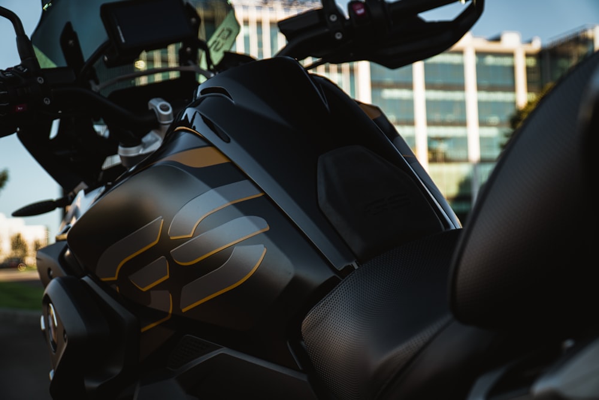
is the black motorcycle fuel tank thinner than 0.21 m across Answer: No.
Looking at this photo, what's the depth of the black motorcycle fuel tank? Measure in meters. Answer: 1.33 m.
